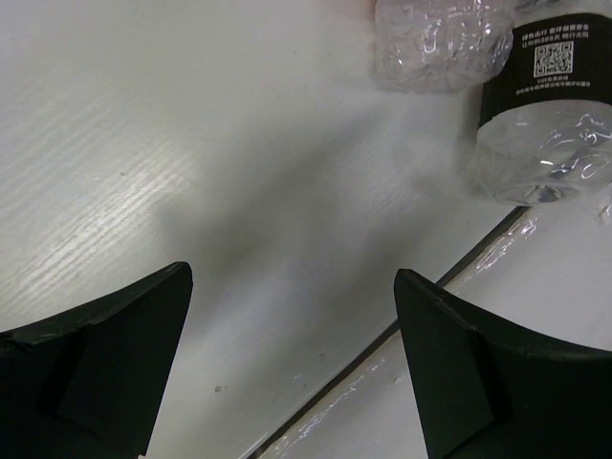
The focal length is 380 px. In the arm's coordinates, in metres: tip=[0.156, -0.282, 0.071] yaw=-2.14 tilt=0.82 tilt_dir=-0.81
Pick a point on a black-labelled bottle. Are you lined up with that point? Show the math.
Black-labelled bottle: at (550, 95)
Where the gripper would land if lowered vertically: (268, 253)
Offset right in the image ≈ 0.115 m
Offset up in the image ≈ 0.077 m
Image right, in the arm's axes = (cos(yaw), sin(yaw)) = (cos(-2.14), sin(-2.14)) = (-0.539, -0.842)
Image up, in the arm's axes = (-sin(yaw), cos(yaw)) = (0.842, -0.539)
Move = offset right × image right + offset up × image up = 0.115 × (-0.539, -0.842) + 0.077 × (0.842, -0.539) = (0.003, -0.138) m
Target = tip + move = (0.156, -0.282) + (0.003, -0.138) = (0.159, -0.420) m
Distance to move = √(0.003² + (-0.138)²) = 0.138 m
Lined up (within 0.02 m)? 0.138 ≥ 0.02, so no
